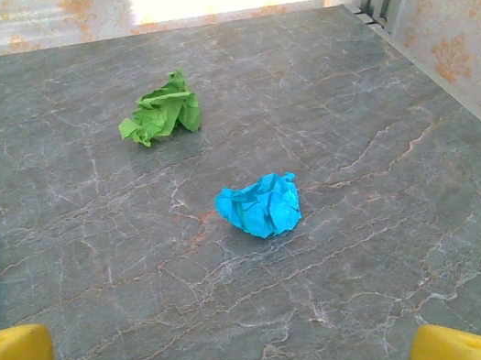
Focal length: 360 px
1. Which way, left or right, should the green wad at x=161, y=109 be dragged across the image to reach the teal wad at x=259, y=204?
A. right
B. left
A.
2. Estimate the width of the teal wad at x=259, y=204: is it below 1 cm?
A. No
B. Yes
A.
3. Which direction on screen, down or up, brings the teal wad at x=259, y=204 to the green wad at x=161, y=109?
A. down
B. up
B.
